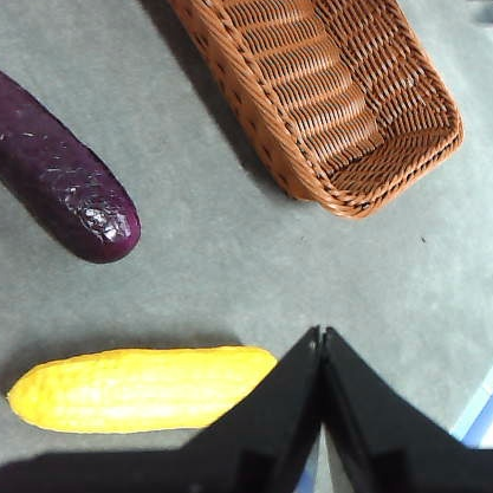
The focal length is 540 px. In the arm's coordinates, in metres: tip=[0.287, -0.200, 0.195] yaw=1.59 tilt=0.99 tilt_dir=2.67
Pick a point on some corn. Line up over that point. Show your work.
Corn: at (141, 389)
Spot straight below the gripper: (128, 421)
Offset right in the image: about 0.002 m
Offset up in the image: about 0.014 m
Image right, in the arm's axes = (cos(yaw), sin(yaw)) = (cos(1.59), sin(1.59)) = (-0.019, 1.000)
Image up, in the arm's axes = (-sin(yaw), cos(yaw)) = (-1.000, -0.019)
Move = offset right * image right + offset up * image up = 0.002 * (-0.019, 1.000) + 0.014 * (-1.000, -0.019) = (-0.014, 0.002) m
Target = tip + move = (0.287, -0.200) + (-0.014, 0.002) = (0.273, -0.198) m
Length of the move = sqrt((-0.014)^2 + 0.002^2) = 0.014 m
Lined up before moving (within 0.02 m)? 0.014 < 0.02, so yes
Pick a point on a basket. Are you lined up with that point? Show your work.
Basket: at (302, 65)
Spot straight below the gripper: (128, 421)
Offset right in the image: about 0.098 m
Offset up in the image: about 0.281 m
Image right, in the arm's axes = (cos(yaw), sin(yaw)) = (cos(1.59), sin(1.59)) = (-0.019, 1.000)
Image up, in the arm's axes = (-sin(yaw), cos(yaw)) = (-1.000, -0.019)
Move = offset right * image right + offset up * image up = 0.098 * (-0.019, 1.000) + 0.281 * (-1.000, -0.019) = (-0.283, 0.093) m
Target = tip + move = (0.287, -0.200) + (-0.283, 0.093) = (0.004, -0.107) m
Length of the move = sqrt((-0.283)^2 + 0.093^2) = 0.298 m
Lined up (within 0.02 m)? 0.298 >= 0.02, so no
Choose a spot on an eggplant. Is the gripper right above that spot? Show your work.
Eggplant: at (34, 148)
Spot straight below the gripper: (128, 421)
Offset right in the image: about -0.065 m
Offset up in the image: about 0.117 m
Image right, in the arm's axes = (cos(yaw), sin(yaw)) = (cos(1.59), sin(1.59)) = (-0.019, 1.000)
Image up, in the arm's axes = (-sin(yaw), cos(yaw)) = (-1.000, -0.019)
Move = offset right * image right + offset up * image up = -0.065 * (-0.019, 1.000) + 0.117 * (-1.000, -0.019) = (-0.116, -0.067) m
Target = tip + move = (0.287, -0.200) + (-0.116, -0.067) = (0.171, -0.267) m
Length of the move = sqrt((-0.116)^2 + (-0.067)^2) = 0.134 m
Lined up (within 0.02 m)? 0.134 >= 0.02, so no
